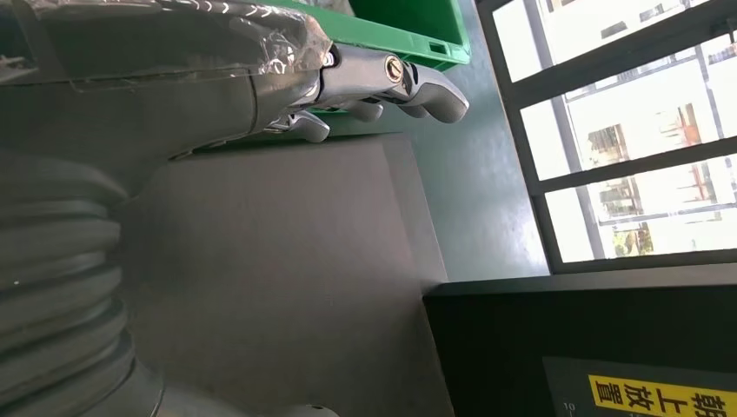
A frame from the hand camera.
Relative to the spot at pixel [171, 372], the spot at pixel [710, 379] is further back by 2.8 cm.
The range from the camera to the spot at pixel [139, 207] is 16.3 cm.
In the real scene, the spot at pixel [710, 379] and the spot at pixel [139, 207] are separated by 28.8 cm, point to point.
